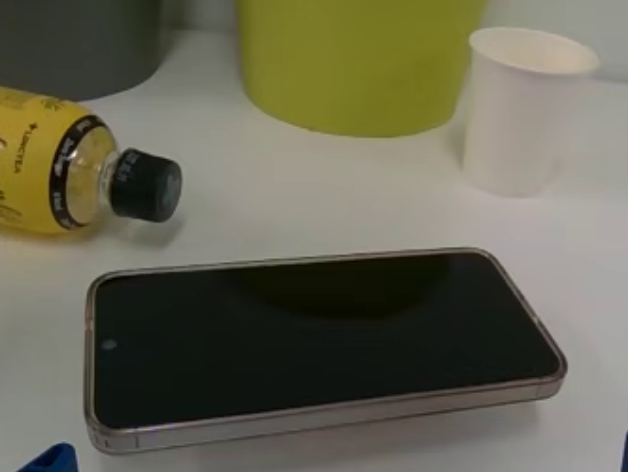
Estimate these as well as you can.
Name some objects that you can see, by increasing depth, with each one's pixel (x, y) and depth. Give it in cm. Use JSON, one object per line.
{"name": "black smartphone", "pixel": [204, 354], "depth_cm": 24.6}
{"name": "white paper cup", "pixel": [525, 85], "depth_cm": 38.8}

